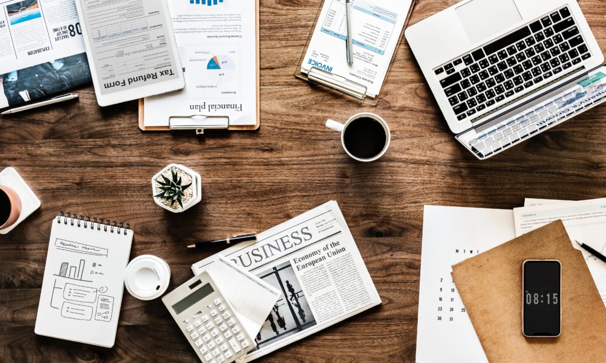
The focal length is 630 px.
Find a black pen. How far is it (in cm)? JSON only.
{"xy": [226, 240], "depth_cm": 117.2}
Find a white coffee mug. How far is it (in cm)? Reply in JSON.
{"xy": [349, 122], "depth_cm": 112.5}
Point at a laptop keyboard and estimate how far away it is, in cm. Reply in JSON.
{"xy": [513, 63], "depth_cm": 111.9}
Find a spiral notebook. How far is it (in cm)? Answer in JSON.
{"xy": [84, 279], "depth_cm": 119.0}
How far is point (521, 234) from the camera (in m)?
1.160
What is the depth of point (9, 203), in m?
1.163
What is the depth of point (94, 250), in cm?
118.9
